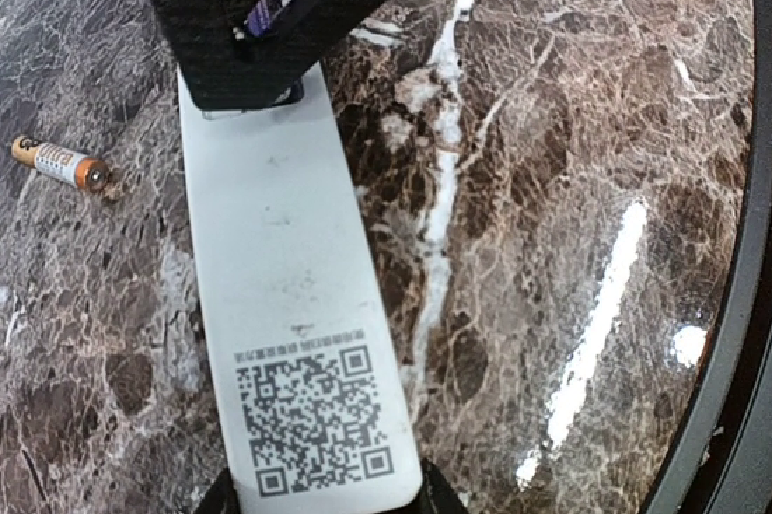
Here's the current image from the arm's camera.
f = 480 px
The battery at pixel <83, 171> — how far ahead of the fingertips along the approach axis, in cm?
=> 6.2 cm
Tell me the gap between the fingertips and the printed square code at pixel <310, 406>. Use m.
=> 0.024 m
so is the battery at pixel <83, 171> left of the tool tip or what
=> yes
